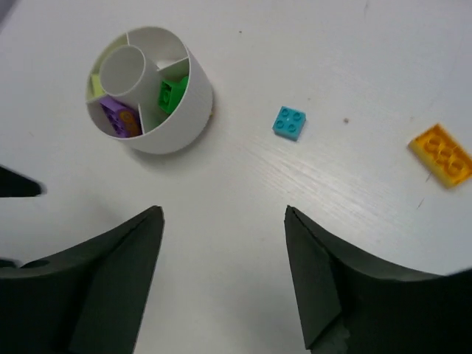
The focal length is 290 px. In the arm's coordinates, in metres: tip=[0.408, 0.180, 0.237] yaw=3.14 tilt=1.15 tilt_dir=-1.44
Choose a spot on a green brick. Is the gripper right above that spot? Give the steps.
Green brick: at (171, 95)
Spot straight below the gripper: (284, 237)
Gap right in the picture ≈ -0.106 m
Gap up in the picture ≈ 0.152 m
Picture right, in the arm's axes = (cos(yaw), sin(yaw)) = (cos(3.14), sin(3.14)) = (-1.000, 0.002)
Picture up, in the arm's axes = (-sin(yaw), cos(yaw)) = (-0.002, -1.000)
Move = gap right × picture right + gap up × picture up = -0.106 × (-1.000, 0.002) + 0.152 × (-0.002, -1.000) = (0.106, -0.152) m
New position = tip + move = (0.408, 0.180) + (0.106, -0.152) = (0.514, 0.028) m
Length of the move = √(0.106² + (-0.152)²) = 0.185 m
Lined up (within 0.02 m)? 0.185 ≥ 0.02, so no
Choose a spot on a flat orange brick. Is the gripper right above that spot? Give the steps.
Flat orange brick: at (441, 154)
Spot straight below the gripper: (284, 237)
Gap right in the picture ≈ 0.174 m
Gap up in the picture ≈ 0.083 m
Picture right, in the arm's axes = (cos(yaw), sin(yaw)) = (cos(3.14), sin(3.14)) = (-1.000, 0.002)
Picture up, in the arm's axes = (-sin(yaw), cos(yaw)) = (-0.002, -1.000)
Move = gap right × picture right + gap up × picture up = 0.174 × (-1.000, 0.002) + 0.083 × (-0.002, -1.000) = (-0.174, -0.083) m
New position = tip + move = (0.408, 0.180) + (-0.174, -0.083) = (0.234, 0.097) m
Length of the move = √((-0.174)² + (-0.083)²) = 0.193 m
Lined up (within 0.02 m)? 0.193 ≥ 0.02, so no
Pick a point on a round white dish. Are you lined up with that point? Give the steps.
Round white dish: at (177, 122)
Spot straight below the gripper: (284, 237)
Gap right in the picture ≈ -0.107 m
Gap up in the picture ≈ 0.128 m
Picture right, in the arm's axes = (cos(yaw), sin(yaw)) = (cos(3.14), sin(3.14)) = (-1.000, 0.002)
Picture up, in the arm's axes = (-sin(yaw), cos(yaw)) = (-0.002, -1.000)
Move = gap right × picture right + gap up × picture up = -0.107 × (-1.000, 0.002) + 0.128 × (-0.002, -1.000) = (0.107, -0.128) m
New position = tip + move = (0.408, 0.180) + (0.107, -0.128) = (0.515, 0.052) m
Length of the move = √(0.107² + (-0.128)²) = 0.167 m
Lined up (within 0.02 m)? 0.167 ≥ 0.02, so no
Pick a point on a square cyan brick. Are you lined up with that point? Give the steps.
Square cyan brick: at (289, 123)
Spot straight below the gripper: (284, 237)
Gap right in the picture ≈ 0.015 m
Gap up in the picture ≈ 0.137 m
Picture right, in the arm's axes = (cos(yaw), sin(yaw)) = (cos(3.14), sin(3.14)) = (-1.000, 0.002)
Picture up, in the arm's axes = (-sin(yaw), cos(yaw)) = (-0.002, -1.000)
Move = gap right × picture right + gap up × picture up = 0.015 × (-1.000, 0.002) + 0.137 × (-0.002, -1.000) = (-0.015, -0.137) m
New position = tip + move = (0.408, 0.180) + (-0.015, -0.137) = (0.393, 0.043) m
Length of the move = √((-0.015)² + (-0.137)²) = 0.138 m
Lined up (within 0.02 m)? 0.138 ≥ 0.02, so no
